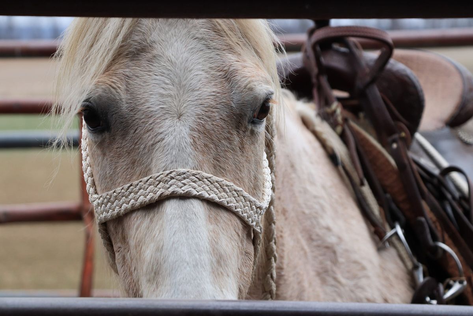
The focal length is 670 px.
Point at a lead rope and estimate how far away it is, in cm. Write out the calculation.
Position in the image: (271, 221)
Edge pixels: (271, 117), (271, 299)
Apparent span = 299 − 117 = 182 px
Physical span ≈ 24.0 cm
Distance = focal length × physical span / apparent span = 670 × 24.0 / 182 = 88.4 cm
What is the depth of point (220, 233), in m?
0.739
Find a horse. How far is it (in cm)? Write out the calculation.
Position in the image: (221, 140)
Edge pixels: (73, 21), (386, 302)
Apparent span = √((386 − 73)² + (302 − 21)²) = 421 px
Physical span ≈ 49.9 cm
Distance = focal length × physical span / apparent span = 670 × 49.9 / 421 = 79.4 cm
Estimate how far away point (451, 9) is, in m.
0.618
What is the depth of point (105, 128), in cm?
78.6
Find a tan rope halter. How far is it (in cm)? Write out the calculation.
Position in the image: (191, 190)
Edge pixels: (87, 185), (273, 215)
Apparent span = √((273 − 87)² + (215 − 185)²) = 188 px
Physical span ≈ 21.4 cm
Distance = focal length × physical span / apparent span = 670 × 21.4 / 188 = 76.3 cm
